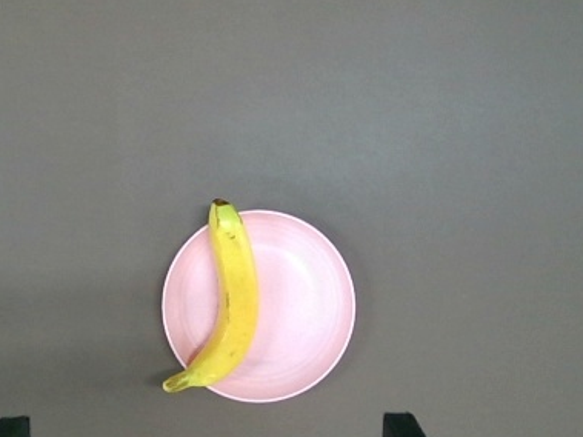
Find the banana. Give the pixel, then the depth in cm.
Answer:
(229, 297), 58 centimeters
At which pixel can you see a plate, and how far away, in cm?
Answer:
(300, 311), 62 centimeters
